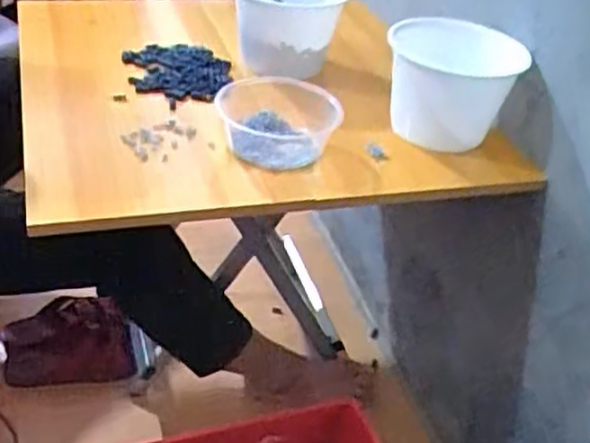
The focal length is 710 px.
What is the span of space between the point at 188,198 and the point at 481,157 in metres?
0.37

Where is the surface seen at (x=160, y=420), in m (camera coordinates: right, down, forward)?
(-0.226, 0.334, 1.175)

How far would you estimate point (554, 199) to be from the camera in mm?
865

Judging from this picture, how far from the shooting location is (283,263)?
1.10 metres

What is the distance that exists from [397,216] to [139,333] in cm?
50.9

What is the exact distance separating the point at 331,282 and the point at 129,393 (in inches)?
21.98

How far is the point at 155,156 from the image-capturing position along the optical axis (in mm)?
838

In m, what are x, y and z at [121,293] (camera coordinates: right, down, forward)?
(-0.261, 0.108, 1.054)

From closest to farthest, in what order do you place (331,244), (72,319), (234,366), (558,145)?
1. (558,145)
2. (234,366)
3. (72,319)
4. (331,244)

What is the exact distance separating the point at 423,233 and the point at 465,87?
0.50m

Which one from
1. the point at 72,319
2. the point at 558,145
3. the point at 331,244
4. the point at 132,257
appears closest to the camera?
the point at 558,145

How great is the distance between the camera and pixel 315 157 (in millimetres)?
851

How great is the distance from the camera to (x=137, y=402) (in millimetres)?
1171

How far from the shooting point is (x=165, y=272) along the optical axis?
1039mm

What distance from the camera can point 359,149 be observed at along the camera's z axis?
86.1 cm

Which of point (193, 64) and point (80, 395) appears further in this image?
point (80, 395)

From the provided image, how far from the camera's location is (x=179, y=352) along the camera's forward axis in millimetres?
1119

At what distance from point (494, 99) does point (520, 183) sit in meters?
0.10

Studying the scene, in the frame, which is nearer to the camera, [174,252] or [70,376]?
[174,252]

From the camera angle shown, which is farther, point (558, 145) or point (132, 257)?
point (132, 257)

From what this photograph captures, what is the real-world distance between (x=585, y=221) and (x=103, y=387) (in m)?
0.81

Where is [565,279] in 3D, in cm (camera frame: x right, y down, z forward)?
(33.1, 7.1, 87.8)

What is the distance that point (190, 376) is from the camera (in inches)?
44.65
